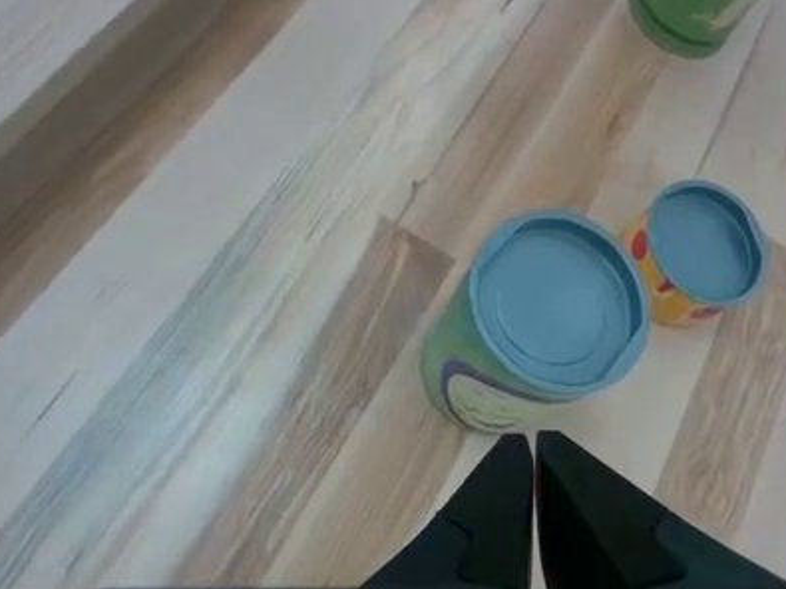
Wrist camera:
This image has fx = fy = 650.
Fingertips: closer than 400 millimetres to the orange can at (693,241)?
Yes.
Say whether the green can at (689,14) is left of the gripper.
No.
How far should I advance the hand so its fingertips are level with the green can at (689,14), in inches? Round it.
12 inches.
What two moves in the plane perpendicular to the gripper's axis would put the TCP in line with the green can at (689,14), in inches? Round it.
Right 4 inches; up 4 inches.
